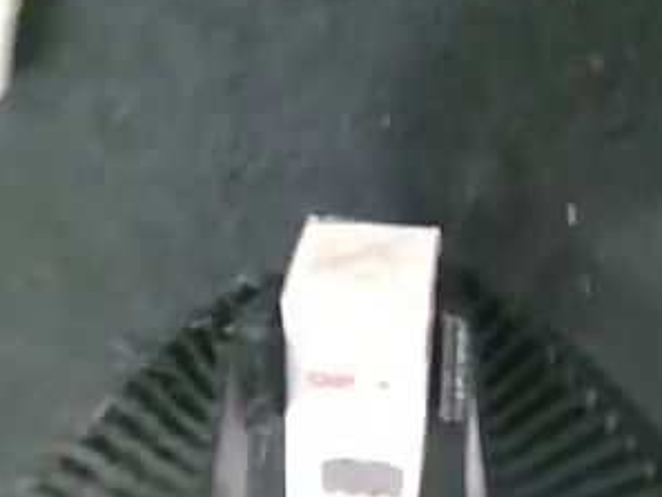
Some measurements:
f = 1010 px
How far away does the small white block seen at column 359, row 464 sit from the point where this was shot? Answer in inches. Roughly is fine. 5 in
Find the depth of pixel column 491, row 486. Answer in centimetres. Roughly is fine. 10 cm
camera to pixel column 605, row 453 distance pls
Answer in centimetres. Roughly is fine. 10 cm
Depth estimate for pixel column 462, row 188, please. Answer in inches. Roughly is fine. 5 in
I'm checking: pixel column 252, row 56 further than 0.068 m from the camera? Yes
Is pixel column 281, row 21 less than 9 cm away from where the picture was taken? No
